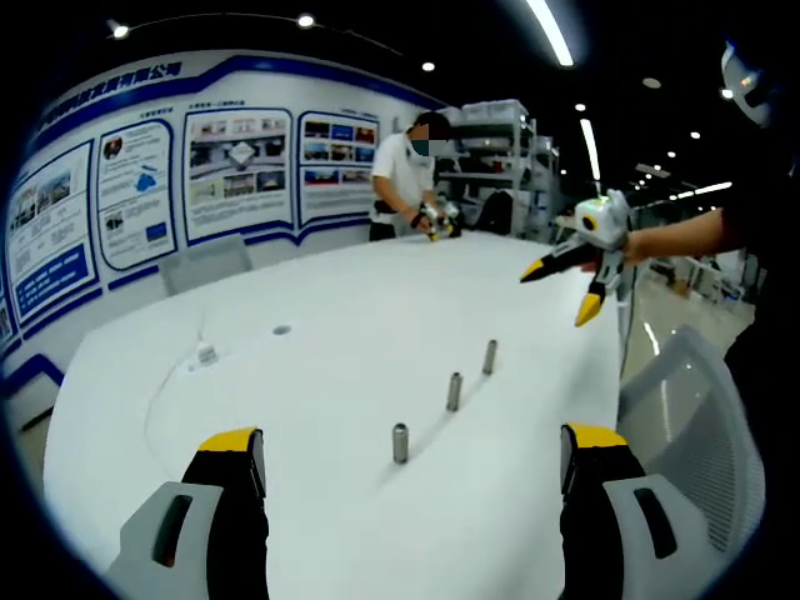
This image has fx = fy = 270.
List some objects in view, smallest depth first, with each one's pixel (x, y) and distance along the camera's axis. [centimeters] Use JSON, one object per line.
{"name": "metal cylinder", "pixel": [400, 433], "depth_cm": 22.7}
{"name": "metal cylinder", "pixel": [454, 393], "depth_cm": 31.1}
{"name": "metal cylinder", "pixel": [488, 368], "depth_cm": 38.7}
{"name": "white mesh chair", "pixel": [209, 261], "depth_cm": 82.3}
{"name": "wall poster", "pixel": [236, 178], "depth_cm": 156.5}
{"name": "wall poster", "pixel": [336, 151], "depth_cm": 215.8}

